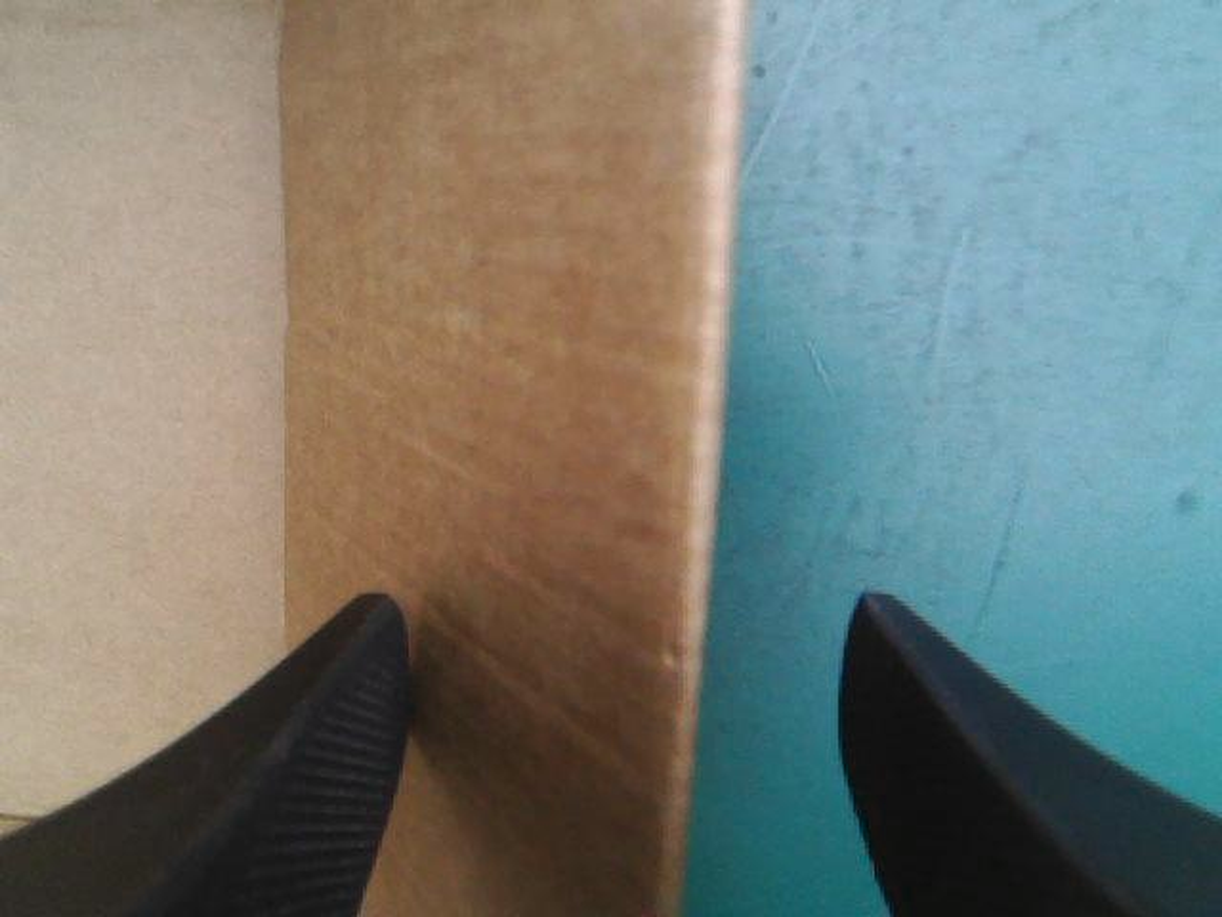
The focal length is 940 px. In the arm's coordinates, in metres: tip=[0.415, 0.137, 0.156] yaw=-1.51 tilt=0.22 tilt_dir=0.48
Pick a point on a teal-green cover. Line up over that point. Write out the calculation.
Teal-green cover: at (974, 415)
Spot straight below the gripper: (619, 662)
Error right in the image ≈ 0.064 m
Error up in the image ≈ 0.022 m
Image right, in the arm's axes = (cos(yaw), sin(yaw)) = (cos(-1.51), sin(-1.51)) = (0.061, -0.998)
Image up, in the arm's axes = (-sin(yaw), cos(yaw)) = (0.998, 0.061)
Move = error right × image right + error up × image up = 0.064 × (0.061, -0.998) + 0.022 × (0.998, 0.061) = (0.026, -0.063) m
Goal = tip + move = (0.415, 0.137) + (0.026, -0.063) = (0.441, 0.074) m
Length of the move = √(0.026² + (-0.063)²) = 0.068 m
Lined up before moving (within 0.02 m)? 0.068 ≥ 0.02, so no
